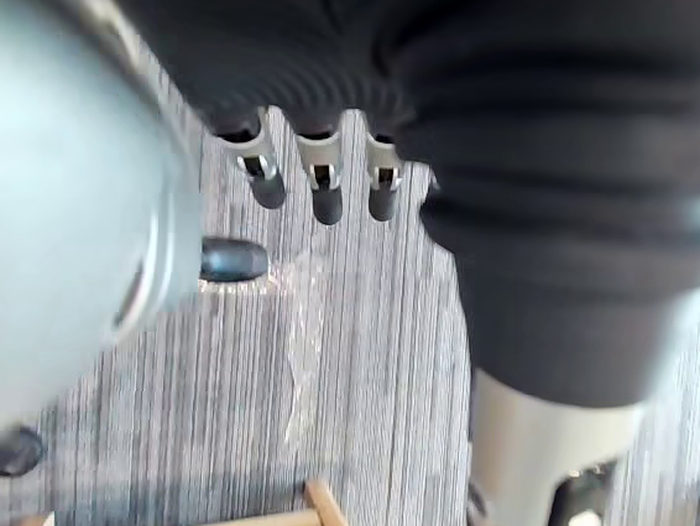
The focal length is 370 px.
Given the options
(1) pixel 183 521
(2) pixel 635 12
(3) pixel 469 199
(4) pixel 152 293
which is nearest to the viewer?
(2) pixel 635 12

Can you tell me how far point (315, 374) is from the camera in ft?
1.949

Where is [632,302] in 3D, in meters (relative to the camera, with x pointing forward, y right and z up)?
(0.051, 0.040, -0.006)

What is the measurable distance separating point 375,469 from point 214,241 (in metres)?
0.450

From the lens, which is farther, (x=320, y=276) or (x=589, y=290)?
(x=320, y=276)

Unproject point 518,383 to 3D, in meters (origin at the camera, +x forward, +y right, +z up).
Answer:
(0.062, 0.029, -0.020)

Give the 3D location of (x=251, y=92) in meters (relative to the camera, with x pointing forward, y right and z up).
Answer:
(0.094, -0.024, 0.042)

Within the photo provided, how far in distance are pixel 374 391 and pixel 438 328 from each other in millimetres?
156

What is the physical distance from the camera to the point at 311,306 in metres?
0.592

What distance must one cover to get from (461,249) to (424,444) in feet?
2.232

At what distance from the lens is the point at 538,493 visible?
0.061m

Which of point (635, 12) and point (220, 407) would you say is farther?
point (220, 407)

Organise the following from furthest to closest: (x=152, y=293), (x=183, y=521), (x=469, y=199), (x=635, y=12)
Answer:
(x=183, y=521) → (x=152, y=293) → (x=469, y=199) → (x=635, y=12)

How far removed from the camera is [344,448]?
609 millimetres

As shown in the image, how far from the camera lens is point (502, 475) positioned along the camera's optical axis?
6.4 centimetres

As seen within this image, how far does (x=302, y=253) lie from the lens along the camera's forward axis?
23.12 inches

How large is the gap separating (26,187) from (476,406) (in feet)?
0.298

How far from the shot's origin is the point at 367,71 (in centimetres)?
7.3

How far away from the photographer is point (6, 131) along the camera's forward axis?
66mm

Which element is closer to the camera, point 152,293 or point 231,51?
point 231,51

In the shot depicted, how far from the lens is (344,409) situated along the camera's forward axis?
1.998 ft

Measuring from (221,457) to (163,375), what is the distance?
146mm

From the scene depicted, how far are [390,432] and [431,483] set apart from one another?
12.9 cm
